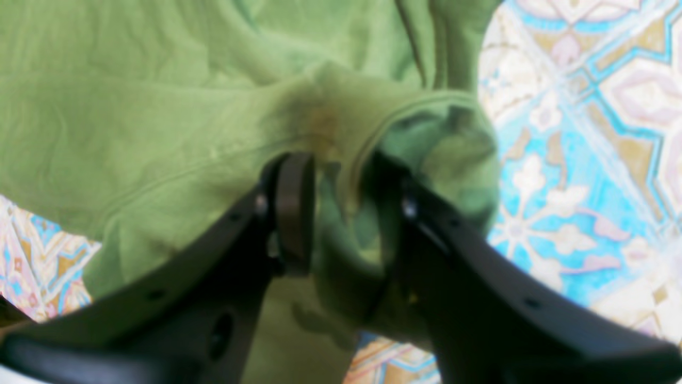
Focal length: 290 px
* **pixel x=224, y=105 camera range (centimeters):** 15
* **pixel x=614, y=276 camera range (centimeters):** 13
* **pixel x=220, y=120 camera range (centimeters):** 15
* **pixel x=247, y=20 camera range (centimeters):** 14
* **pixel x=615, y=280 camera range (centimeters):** 13
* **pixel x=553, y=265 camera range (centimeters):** 13
